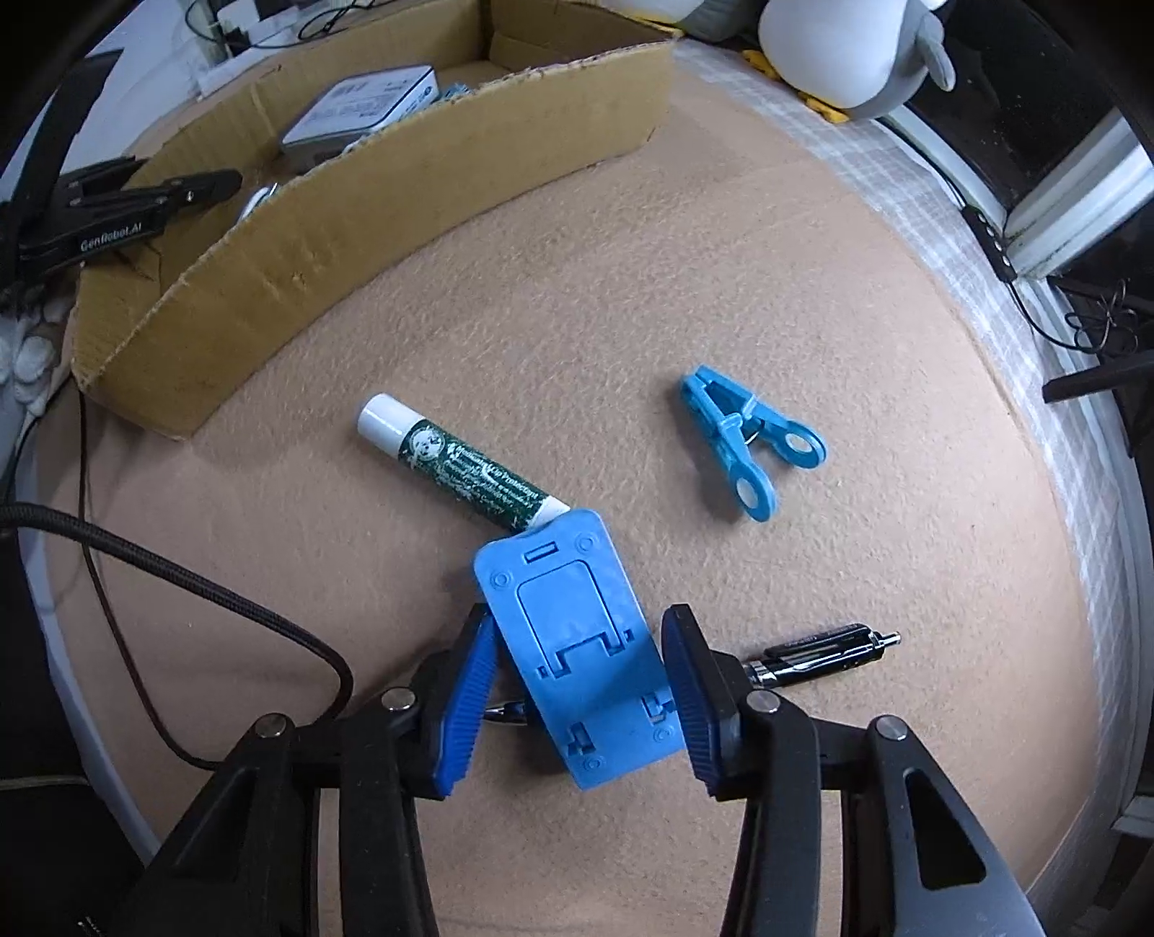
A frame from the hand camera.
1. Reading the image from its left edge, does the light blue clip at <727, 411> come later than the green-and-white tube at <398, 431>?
yes
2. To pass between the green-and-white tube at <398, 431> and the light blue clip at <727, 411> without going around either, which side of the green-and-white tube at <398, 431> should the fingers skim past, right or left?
right
